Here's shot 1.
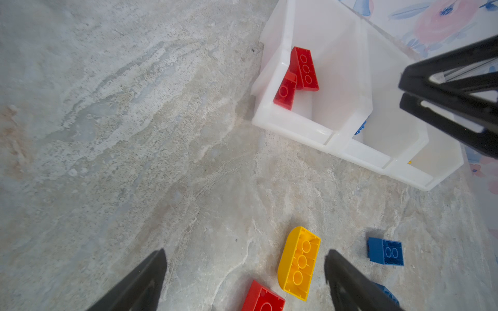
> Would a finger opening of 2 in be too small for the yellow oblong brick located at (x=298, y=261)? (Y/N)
N
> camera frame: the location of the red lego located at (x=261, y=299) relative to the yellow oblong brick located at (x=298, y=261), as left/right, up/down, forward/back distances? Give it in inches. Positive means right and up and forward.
(-1.8, -0.7, -1.2)
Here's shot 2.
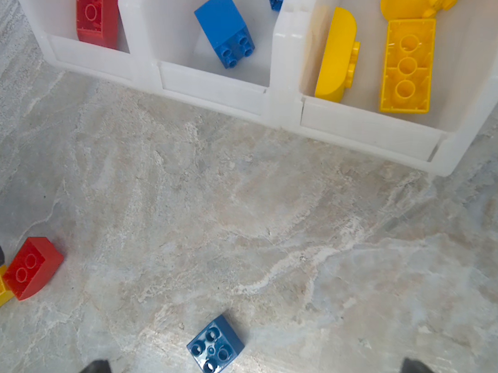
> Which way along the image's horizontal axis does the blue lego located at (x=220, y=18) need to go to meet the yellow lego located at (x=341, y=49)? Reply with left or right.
right
